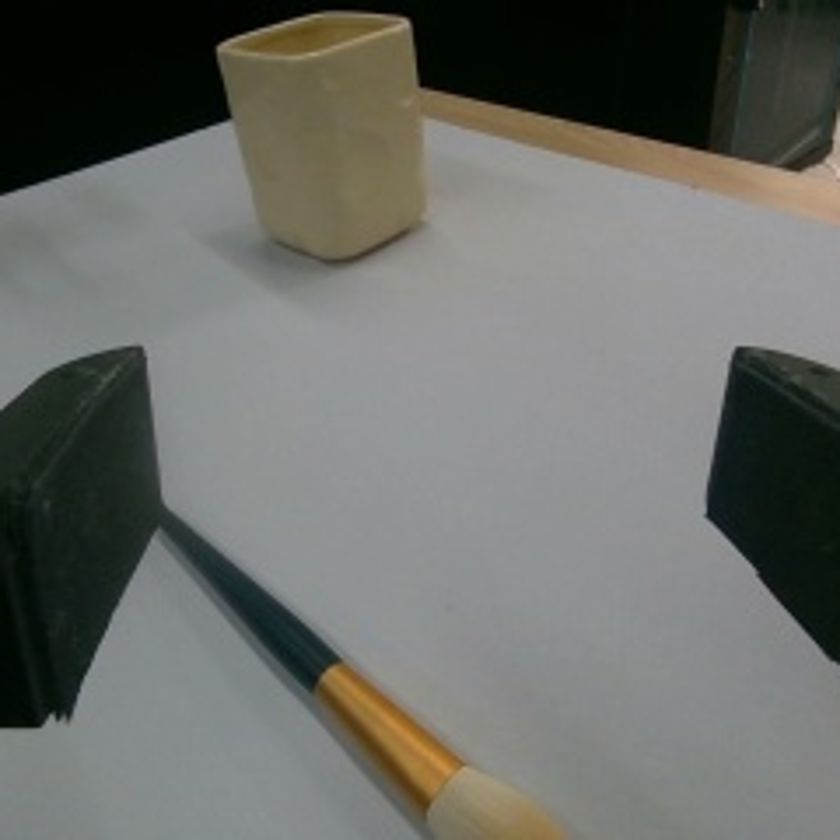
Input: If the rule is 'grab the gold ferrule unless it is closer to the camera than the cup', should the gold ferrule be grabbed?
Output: no
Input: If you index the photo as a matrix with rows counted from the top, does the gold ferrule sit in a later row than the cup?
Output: yes
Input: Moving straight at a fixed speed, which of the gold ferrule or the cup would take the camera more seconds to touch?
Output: the cup
